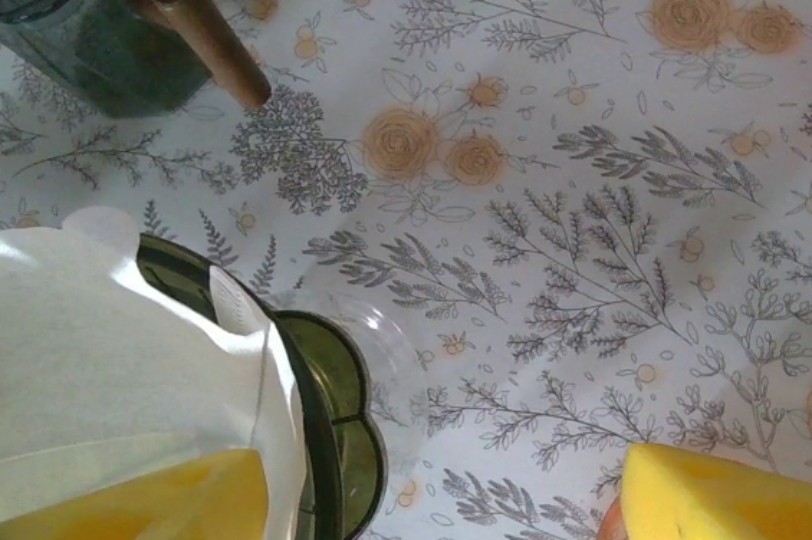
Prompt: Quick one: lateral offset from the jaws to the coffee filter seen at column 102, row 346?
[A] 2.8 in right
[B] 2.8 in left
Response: B

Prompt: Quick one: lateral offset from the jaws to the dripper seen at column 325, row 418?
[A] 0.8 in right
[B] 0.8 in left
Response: B

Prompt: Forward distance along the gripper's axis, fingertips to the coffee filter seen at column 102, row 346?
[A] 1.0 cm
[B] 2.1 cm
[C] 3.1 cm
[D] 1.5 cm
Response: C

